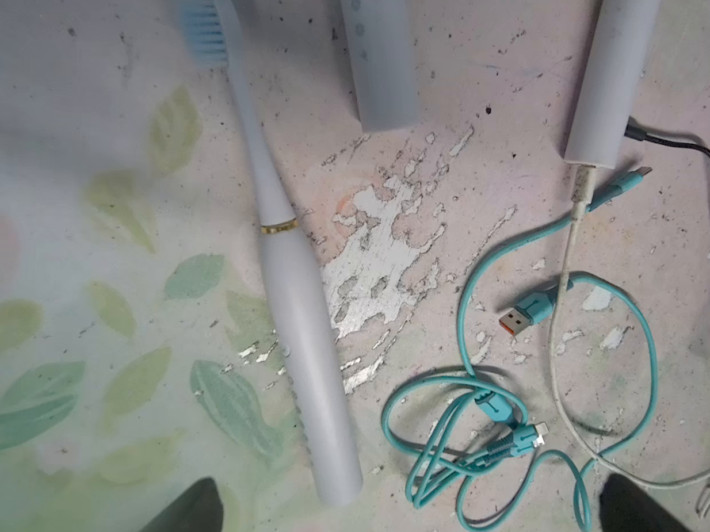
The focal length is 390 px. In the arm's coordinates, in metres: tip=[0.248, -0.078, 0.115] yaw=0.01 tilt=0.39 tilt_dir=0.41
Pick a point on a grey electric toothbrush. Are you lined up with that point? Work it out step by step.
Grey electric toothbrush: at (617, 43)
Where the gripper would land: (334, 306)
Error right in the picture ≈ 0.130 m
Error up in the picture ≈ 0.111 m
Picture right, in the arm's axes = (cos(yaw), sin(yaw)) = (cos(0.01), sin(0.01)) = (1.000, 0.010)
Picture up, in the arm's axes = (-sin(yaw), cos(yaw)) = (-0.010, 1.000)
Move = error right * picture right + error up * picture up = 0.130 * (1.000, 0.010) + 0.111 * (-0.010, 1.000) = (0.129, 0.112) m
New position = tip + move = (0.248, -0.078) + (0.129, 0.112) = (0.377, 0.034) m
Length of the move = sqrt(0.129^2 + 0.112^2) = 0.171 m
Lined up (within 0.02 m)? 0.171 >= 0.02, so no
